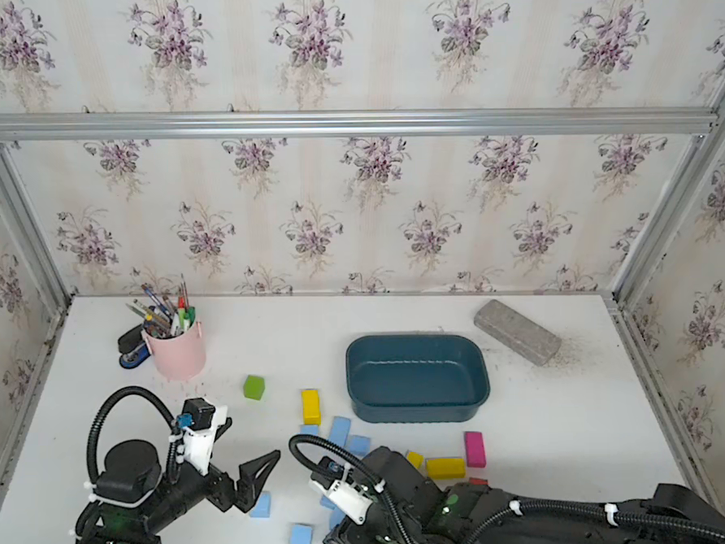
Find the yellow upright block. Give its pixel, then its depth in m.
(310, 400), 1.050 m
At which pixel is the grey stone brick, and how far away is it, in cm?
(517, 330), 113.7 cm
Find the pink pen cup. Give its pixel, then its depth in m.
(181, 357), 1.033 m
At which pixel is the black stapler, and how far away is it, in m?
(134, 347), 1.091 m
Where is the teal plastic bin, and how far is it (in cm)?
(392, 377), 110.0 cm
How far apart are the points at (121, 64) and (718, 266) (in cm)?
102.4
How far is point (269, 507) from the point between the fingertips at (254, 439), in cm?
16.1
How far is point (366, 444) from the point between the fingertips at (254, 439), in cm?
25.5
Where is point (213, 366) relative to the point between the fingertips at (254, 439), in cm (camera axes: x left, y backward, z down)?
11.4, -29.6, -9.4
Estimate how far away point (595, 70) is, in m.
0.935
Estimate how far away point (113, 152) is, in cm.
102.0
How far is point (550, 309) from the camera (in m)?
1.233
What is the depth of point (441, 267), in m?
1.226
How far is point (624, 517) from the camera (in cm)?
50.3
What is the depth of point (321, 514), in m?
0.923
